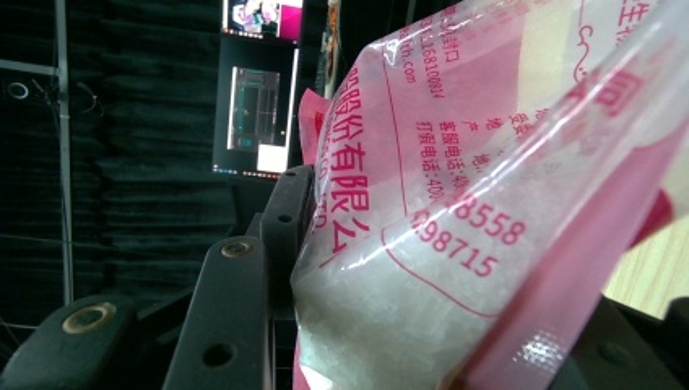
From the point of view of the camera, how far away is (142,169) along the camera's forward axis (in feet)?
7.209

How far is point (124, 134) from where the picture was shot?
7.069 feet

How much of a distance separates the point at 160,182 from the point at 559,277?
2468 millimetres

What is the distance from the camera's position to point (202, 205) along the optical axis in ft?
7.347

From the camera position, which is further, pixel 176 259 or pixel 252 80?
pixel 176 259

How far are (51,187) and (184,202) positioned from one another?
0.837m

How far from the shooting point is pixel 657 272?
22.3cm

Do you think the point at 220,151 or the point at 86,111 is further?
the point at 86,111

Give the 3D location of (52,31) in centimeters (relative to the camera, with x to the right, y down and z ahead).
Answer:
(-167.2, -93.8, 200.7)

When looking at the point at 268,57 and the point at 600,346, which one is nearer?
the point at 600,346

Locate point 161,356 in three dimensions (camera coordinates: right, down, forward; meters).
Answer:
(-0.033, 0.029, 0.063)

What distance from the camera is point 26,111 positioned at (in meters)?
2.099

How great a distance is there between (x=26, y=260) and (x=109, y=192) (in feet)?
2.495

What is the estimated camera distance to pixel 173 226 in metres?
2.261

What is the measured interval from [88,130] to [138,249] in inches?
31.35

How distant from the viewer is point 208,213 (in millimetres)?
2246

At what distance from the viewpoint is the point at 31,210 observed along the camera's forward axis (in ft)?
7.318
